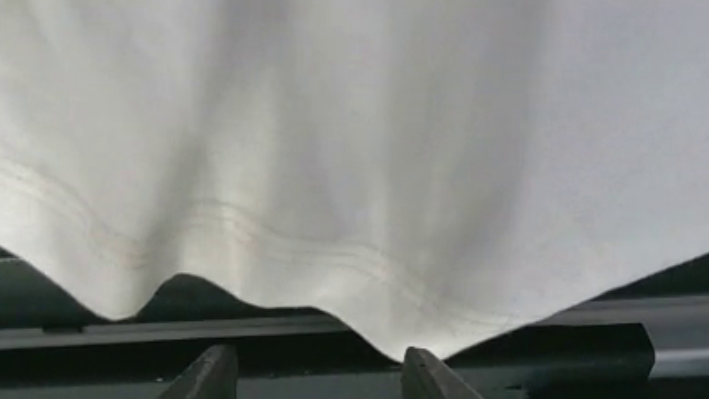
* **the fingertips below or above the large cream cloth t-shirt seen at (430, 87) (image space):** Below.
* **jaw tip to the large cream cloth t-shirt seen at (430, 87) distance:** 6.1 cm.
